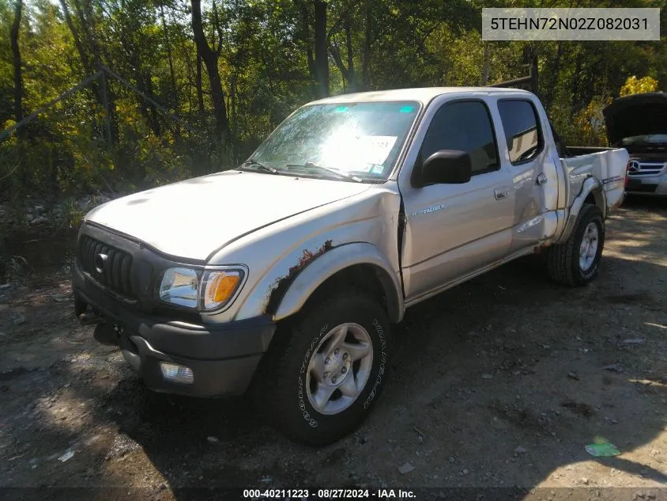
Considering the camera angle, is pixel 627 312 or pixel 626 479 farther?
pixel 627 312

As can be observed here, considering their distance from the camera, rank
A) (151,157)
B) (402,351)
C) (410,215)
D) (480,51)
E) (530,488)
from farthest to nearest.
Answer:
(480,51)
(151,157)
(402,351)
(410,215)
(530,488)

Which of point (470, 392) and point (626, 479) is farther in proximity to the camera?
point (470, 392)

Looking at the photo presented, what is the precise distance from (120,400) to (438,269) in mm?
2228

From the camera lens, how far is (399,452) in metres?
2.58

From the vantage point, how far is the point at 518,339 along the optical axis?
3.87 m

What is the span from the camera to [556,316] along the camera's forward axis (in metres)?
4.26

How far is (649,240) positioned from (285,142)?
5.58 meters

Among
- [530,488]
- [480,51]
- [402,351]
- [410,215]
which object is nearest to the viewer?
[530,488]

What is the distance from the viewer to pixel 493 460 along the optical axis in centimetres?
251

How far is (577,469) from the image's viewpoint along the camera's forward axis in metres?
2.43

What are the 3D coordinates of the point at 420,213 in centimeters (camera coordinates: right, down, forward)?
(55, -23, 302)

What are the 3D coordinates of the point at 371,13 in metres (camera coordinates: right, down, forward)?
(1.02, -6.41, 13.07)

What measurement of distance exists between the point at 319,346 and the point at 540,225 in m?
2.62

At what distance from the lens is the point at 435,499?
7.45ft

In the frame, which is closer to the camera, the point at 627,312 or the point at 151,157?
the point at 627,312

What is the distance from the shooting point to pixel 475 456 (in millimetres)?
2540

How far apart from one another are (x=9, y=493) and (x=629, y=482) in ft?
9.86

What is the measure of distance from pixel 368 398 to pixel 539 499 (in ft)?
3.21

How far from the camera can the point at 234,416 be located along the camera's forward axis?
9.53 feet

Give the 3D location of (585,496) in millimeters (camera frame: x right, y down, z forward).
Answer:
(1186, 1155, 2265)

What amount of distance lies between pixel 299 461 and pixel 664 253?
5597 mm

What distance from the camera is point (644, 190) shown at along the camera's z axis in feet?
28.7
